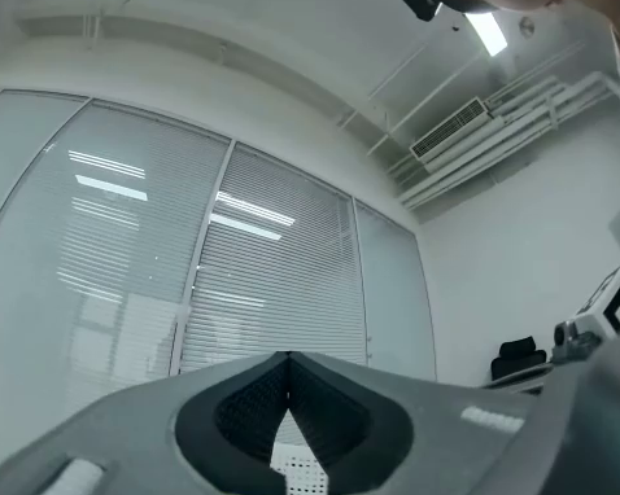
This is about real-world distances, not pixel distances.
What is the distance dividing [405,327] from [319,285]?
0.941 metres

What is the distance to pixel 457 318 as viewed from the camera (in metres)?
1.785

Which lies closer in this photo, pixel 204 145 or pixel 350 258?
pixel 204 145

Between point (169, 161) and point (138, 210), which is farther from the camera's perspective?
point (169, 161)

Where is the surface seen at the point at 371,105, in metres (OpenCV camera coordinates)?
(0.695, -1.568, 1.885)

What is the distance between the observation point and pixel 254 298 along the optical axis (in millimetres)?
899

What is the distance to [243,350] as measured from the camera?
766 millimetres

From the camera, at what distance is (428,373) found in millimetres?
1491

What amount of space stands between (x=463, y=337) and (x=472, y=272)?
0.697 meters

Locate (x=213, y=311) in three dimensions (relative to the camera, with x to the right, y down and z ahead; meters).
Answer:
(-0.418, 0.278, 0.762)

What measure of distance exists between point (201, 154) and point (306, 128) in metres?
1.165

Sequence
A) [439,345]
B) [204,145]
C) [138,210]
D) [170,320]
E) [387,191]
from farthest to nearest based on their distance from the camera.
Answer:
[387,191] → [439,345] → [204,145] → [138,210] → [170,320]

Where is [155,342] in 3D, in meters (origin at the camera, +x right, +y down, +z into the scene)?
(-0.595, 0.365, 0.572)

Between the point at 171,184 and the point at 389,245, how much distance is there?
1.791 meters

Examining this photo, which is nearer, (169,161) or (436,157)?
(169,161)

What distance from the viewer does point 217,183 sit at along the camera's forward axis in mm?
1013

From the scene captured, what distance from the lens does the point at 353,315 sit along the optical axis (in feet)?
3.991

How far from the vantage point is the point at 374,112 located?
76.43 inches

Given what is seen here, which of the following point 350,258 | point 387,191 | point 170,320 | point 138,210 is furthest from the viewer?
point 387,191

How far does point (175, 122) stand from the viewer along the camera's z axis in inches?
39.28

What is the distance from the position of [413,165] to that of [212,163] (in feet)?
8.145

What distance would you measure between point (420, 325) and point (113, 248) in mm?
2287

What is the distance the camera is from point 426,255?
2246 mm
